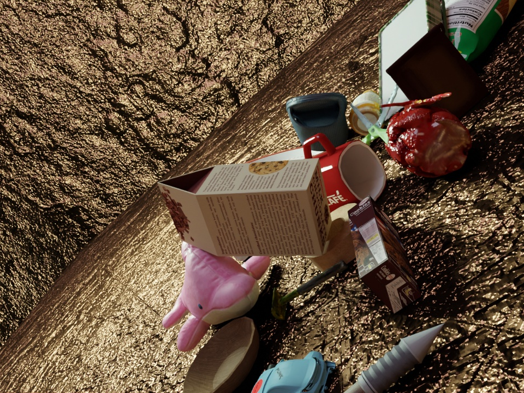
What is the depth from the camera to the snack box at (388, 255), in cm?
51.7
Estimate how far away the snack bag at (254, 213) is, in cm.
62.9
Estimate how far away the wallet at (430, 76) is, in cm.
66.5
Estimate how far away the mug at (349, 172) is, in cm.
69.5
